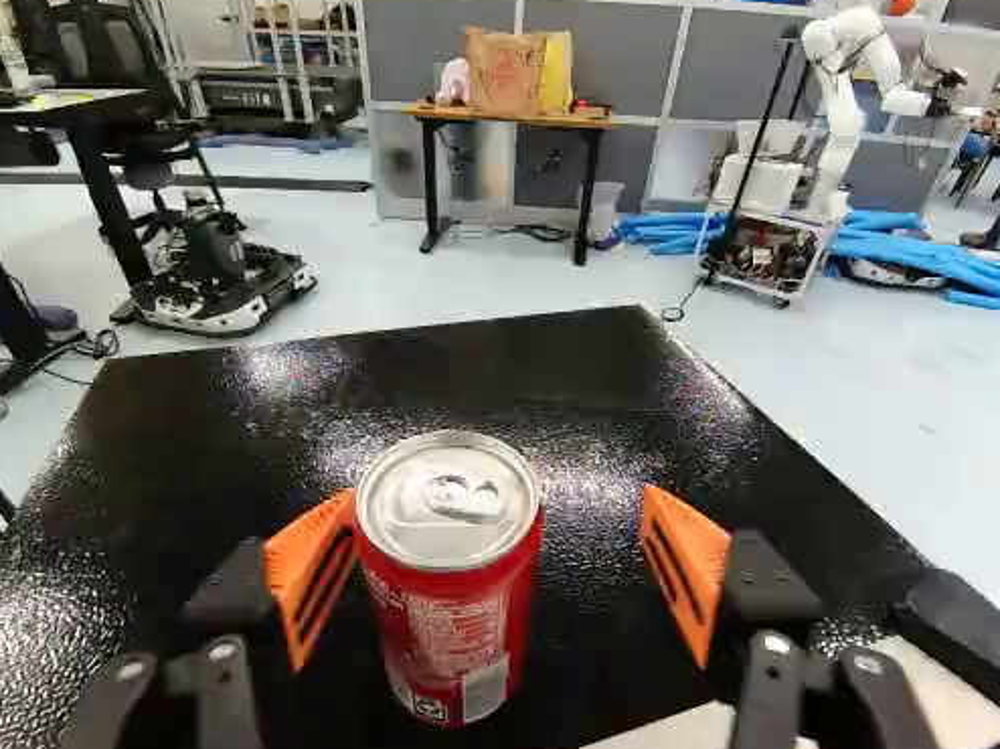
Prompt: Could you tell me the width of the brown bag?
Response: 0.313 metres

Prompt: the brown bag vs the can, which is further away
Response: The brown bag

